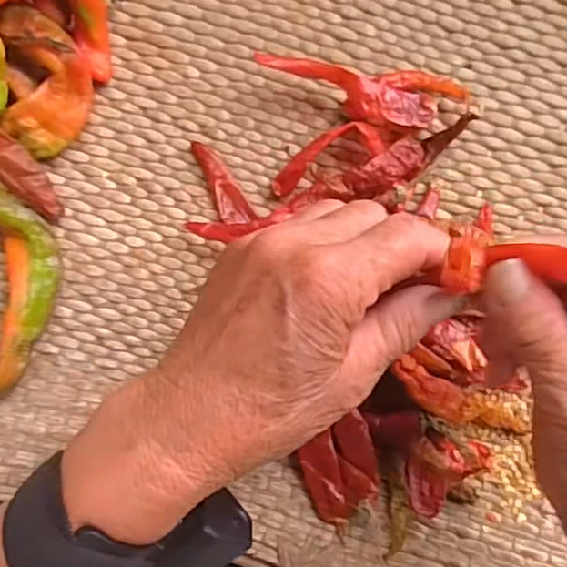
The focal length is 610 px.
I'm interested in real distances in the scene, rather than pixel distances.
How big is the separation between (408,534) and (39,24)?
1.066ft

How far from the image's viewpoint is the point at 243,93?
358 millimetres

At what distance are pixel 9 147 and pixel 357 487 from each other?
242 millimetres

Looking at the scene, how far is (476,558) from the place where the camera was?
314mm

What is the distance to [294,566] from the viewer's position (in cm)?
30.0

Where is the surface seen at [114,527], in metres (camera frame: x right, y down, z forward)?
(-0.054, 0.079, 0.196)

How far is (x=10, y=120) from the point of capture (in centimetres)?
33.1

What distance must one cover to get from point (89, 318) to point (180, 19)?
0.179 meters

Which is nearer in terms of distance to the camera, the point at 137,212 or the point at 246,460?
the point at 246,460

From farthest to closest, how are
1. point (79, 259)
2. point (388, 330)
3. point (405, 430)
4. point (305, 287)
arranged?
point (79, 259)
point (405, 430)
point (388, 330)
point (305, 287)

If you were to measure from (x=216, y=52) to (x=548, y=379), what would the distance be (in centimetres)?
26.2

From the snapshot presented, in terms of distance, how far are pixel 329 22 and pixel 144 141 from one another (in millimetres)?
128

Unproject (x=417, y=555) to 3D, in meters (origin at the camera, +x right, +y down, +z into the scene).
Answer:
(0.069, 0.141, 0.307)

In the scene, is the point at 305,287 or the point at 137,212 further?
the point at 137,212

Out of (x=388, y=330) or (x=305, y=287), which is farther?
(x=388, y=330)

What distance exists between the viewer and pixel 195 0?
14.52 inches

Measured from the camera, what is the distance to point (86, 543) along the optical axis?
0.196 metres

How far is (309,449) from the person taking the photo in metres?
0.306

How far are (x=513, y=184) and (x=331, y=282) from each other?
20.8cm

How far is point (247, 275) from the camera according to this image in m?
0.210

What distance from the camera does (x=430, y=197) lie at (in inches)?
13.64

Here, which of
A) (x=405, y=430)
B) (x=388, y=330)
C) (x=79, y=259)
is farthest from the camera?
(x=79, y=259)

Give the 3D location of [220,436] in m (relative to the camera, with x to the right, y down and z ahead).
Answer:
(-0.020, 0.050, 0.197)
